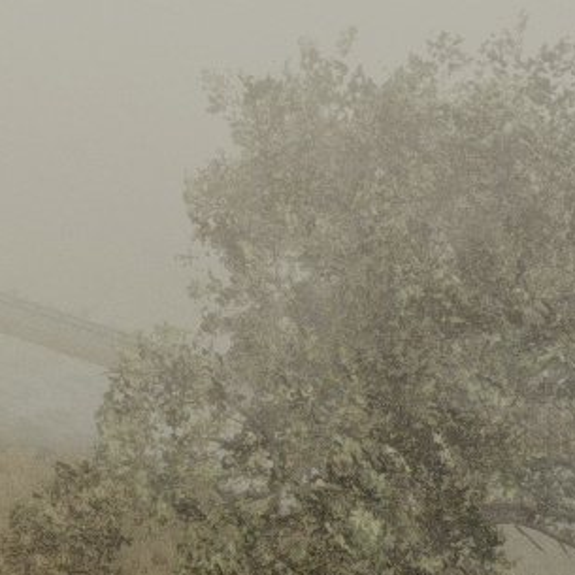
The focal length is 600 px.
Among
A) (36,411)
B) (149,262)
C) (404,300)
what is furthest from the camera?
(149,262)

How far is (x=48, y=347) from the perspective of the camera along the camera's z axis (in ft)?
104

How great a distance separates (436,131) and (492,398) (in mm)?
5861

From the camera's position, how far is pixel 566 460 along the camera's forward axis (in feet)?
46.6

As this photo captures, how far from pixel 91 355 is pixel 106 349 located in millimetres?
1164

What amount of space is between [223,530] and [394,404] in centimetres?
498

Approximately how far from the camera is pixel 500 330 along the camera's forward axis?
10.9 m

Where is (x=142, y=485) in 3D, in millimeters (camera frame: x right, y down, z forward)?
(-4015, 5332, 16201)

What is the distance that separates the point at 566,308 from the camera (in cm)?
1127

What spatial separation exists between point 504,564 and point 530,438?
2425mm

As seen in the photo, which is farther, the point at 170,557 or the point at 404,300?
the point at 170,557

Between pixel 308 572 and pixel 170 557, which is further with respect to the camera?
pixel 170 557

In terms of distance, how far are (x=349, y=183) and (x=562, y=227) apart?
4.53 m

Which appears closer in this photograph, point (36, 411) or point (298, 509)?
point (298, 509)

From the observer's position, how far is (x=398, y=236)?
11.8 metres

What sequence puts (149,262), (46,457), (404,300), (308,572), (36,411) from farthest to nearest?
(149,262), (36,411), (46,457), (404,300), (308,572)

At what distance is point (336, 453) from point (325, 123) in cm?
816

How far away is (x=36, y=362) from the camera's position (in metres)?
29.4

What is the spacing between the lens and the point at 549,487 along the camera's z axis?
534 inches

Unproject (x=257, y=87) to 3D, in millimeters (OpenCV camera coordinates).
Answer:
(-747, -4528, 13441)
